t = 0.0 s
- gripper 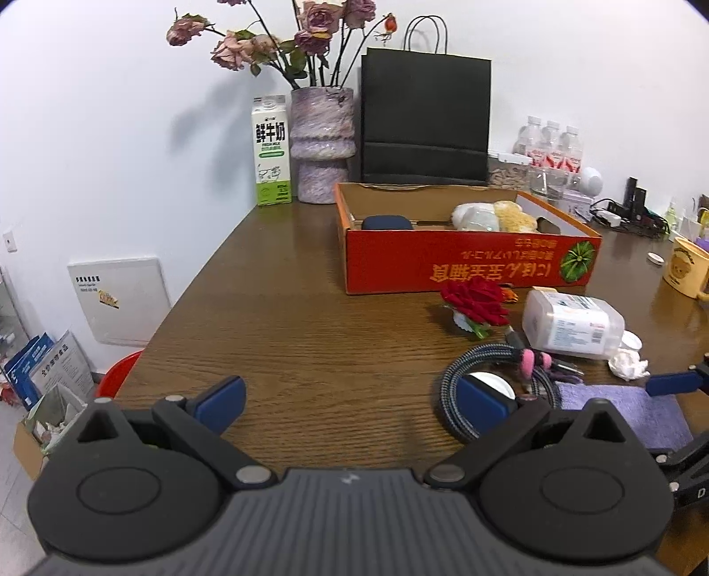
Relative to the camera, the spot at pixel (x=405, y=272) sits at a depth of 33.0 centimeters.
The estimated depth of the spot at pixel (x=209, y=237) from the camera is 80.7 centimeters.
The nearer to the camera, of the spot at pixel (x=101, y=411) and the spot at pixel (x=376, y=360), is the spot at pixel (x=101, y=411).
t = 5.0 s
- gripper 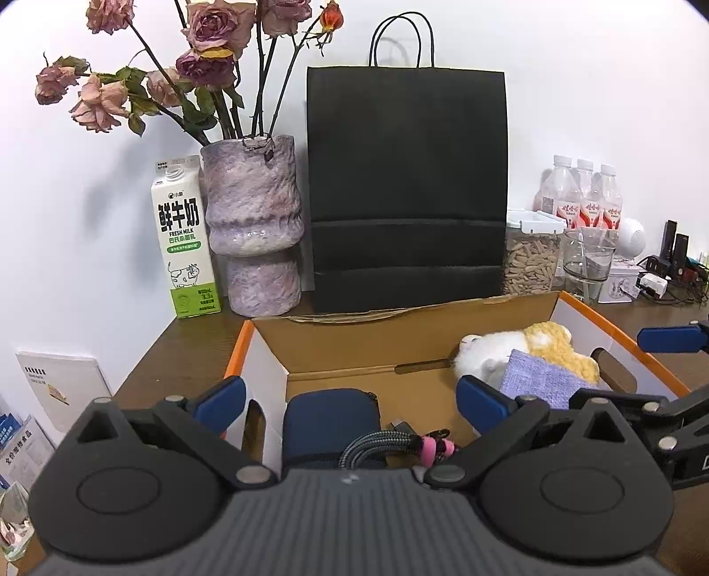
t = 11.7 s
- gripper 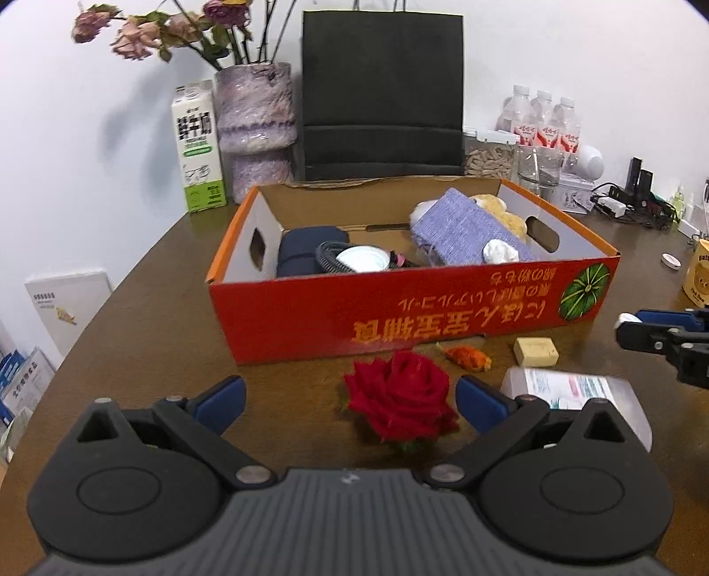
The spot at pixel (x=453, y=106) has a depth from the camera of 44.1 centimeters.
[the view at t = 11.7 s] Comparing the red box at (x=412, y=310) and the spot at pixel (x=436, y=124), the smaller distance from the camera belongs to the red box at (x=412, y=310).
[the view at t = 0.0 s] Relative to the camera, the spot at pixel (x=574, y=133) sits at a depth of 61.9 centimeters.
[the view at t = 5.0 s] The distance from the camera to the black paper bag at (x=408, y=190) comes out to 39.0 centimeters.
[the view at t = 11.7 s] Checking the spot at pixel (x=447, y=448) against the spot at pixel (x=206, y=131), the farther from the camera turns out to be the spot at pixel (x=206, y=131).
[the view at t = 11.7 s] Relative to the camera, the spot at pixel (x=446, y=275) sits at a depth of 20.0 centimeters.
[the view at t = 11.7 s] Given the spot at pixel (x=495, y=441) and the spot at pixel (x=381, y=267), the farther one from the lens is the spot at pixel (x=381, y=267).
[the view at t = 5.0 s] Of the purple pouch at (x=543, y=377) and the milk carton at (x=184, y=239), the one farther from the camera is the milk carton.
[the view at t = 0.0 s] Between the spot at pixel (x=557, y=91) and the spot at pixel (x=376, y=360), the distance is 82.4 centimeters.
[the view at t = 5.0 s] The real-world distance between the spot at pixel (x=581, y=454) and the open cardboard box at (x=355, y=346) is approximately 26.1 centimeters.
